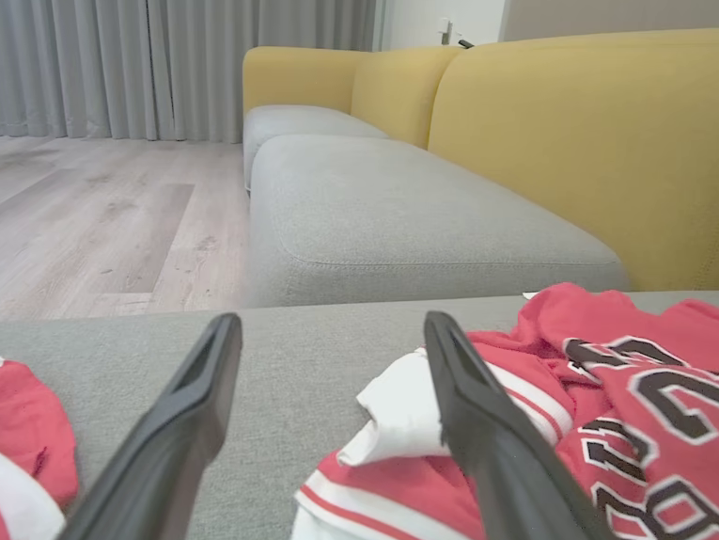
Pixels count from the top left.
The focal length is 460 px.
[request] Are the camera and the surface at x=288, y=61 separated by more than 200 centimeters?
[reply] Yes
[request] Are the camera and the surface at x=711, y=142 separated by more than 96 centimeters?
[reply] No
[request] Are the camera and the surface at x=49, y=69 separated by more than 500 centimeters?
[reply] No
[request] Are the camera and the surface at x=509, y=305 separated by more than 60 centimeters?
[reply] No
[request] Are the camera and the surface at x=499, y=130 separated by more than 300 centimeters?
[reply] No
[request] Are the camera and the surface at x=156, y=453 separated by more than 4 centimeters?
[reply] Yes
